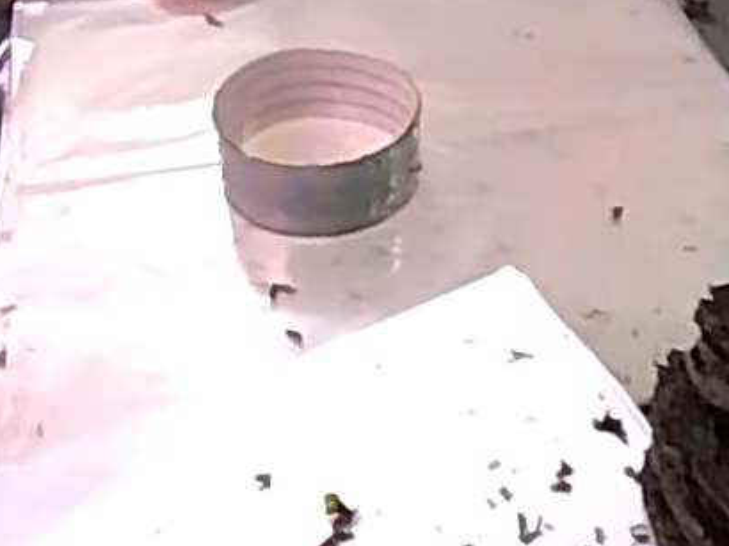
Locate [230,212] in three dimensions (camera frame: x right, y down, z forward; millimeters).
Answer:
(-120, -55, 1058)

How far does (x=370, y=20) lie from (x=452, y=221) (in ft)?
1.072

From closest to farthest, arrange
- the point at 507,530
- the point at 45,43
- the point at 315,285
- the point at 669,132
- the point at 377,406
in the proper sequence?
the point at 507,530 < the point at 377,406 < the point at 315,285 < the point at 669,132 < the point at 45,43

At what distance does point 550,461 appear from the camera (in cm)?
85.5

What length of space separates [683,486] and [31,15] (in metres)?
0.939

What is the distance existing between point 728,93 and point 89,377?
69.7cm

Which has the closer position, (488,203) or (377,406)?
(377,406)

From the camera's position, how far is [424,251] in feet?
3.401

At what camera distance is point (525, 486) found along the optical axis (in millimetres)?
841

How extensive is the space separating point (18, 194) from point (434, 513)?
522mm

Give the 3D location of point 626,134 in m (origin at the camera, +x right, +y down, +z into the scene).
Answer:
(0.258, -0.136, 1.131)

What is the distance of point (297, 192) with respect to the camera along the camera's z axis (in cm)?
102.0

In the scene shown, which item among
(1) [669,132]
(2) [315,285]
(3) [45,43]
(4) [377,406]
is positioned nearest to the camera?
(4) [377,406]

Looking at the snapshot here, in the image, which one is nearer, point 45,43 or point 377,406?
point 377,406

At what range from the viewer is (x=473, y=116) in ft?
3.820

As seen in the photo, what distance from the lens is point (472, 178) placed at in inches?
43.12

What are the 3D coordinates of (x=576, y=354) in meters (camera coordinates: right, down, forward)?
(0.170, 0.065, 0.928)

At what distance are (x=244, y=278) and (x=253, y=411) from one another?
0.156m

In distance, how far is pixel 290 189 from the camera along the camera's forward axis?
101.8cm

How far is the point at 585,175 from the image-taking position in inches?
43.23

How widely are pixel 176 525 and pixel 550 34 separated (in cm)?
69.4

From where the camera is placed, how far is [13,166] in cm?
111.4

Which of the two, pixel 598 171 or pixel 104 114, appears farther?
pixel 104 114
